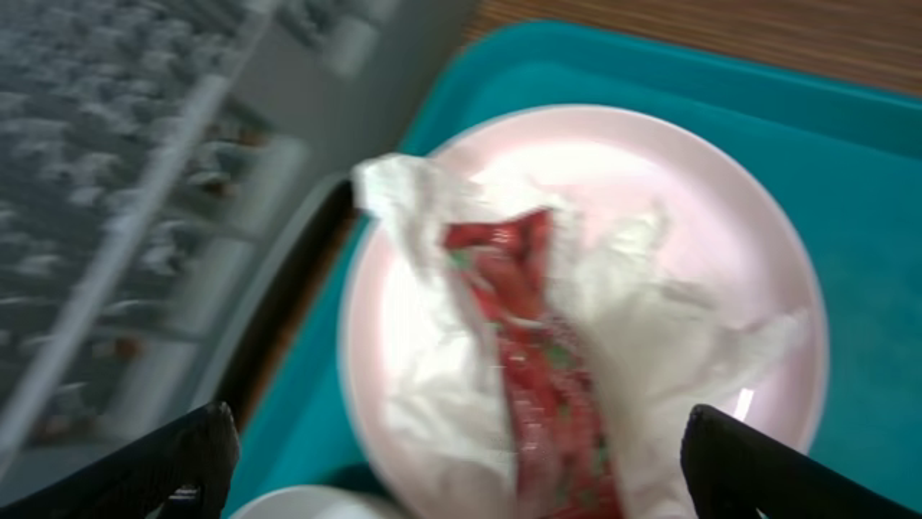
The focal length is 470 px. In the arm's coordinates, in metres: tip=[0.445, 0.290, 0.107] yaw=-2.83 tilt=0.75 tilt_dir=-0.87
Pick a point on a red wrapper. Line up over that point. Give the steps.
Red wrapper: at (565, 480)
Where the gripper would land: (520, 411)
Offset right in the picture ≈ 0.013 m
Offset up in the picture ≈ -0.020 m
Picture right, in the arm's axes = (cos(yaw), sin(yaw)) = (cos(-2.83), sin(-2.83)) = (-0.952, -0.307)
Picture up, in the arm's axes = (-sin(yaw), cos(yaw)) = (0.307, -0.952)
Move = offset right · picture right + offset up · picture up = 0.013 · (-0.952, -0.307) + (-0.020) · (0.307, -0.952) = (-0.019, 0.015) m
Goal = tip + move = (0.445, 0.290) + (-0.019, 0.015) = (0.426, 0.305) m
Length of the move = √((-0.019)² + 0.015²) = 0.024 m
Already lined up (within 0.02 m)? 0.024 ≥ 0.02, so no
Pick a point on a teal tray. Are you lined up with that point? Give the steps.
Teal tray: at (821, 134)
Where the gripper would land: (520, 411)
Offset right in the picture ≈ 0.113 m
Offset up in the picture ≈ 0.102 m
Picture right, in the arm's axes = (cos(yaw), sin(yaw)) = (cos(-2.83), sin(-2.83)) = (-0.952, -0.307)
Picture up, in the arm's axes = (-sin(yaw), cos(yaw)) = (0.307, -0.952)
Move = offset right · picture right + offset up · picture up = 0.113 · (-0.952, -0.307) + 0.102 · (0.307, -0.952) = (-0.076, -0.132) m
Goal = tip + move = (0.445, 0.290) + (-0.076, -0.132) = (0.369, 0.158) m
Length of the move = √((-0.076)² + (-0.132)²) = 0.152 m
Lined up (within 0.02 m)? 0.152 ≥ 0.02, so no
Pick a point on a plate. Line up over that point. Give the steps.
Plate: at (610, 156)
Where the gripper would land: (520, 411)
Offset right in the picture ≈ 0.034 m
Offset up in the picture ≈ 0.100 m
Picture right, in the arm's axes = (cos(yaw), sin(yaw)) = (cos(-2.83), sin(-2.83)) = (-0.952, -0.307)
Picture up, in the arm's axes = (-sin(yaw), cos(yaw)) = (0.307, -0.952)
Move = offset right · picture right + offset up · picture up = 0.034 · (-0.952, -0.307) + 0.100 · (0.307, -0.952) = (-0.002, -0.106) m
Goal = tip + move = (0.445, 0.290) + (-0.002, -0.106) = (0.443, 0.184) m
Length of the move = √((-0.002)² + (-0.106)²) = 0.106 m
Already lined up (within 0.02 m)? 0.106 ≥ 0.02, so no
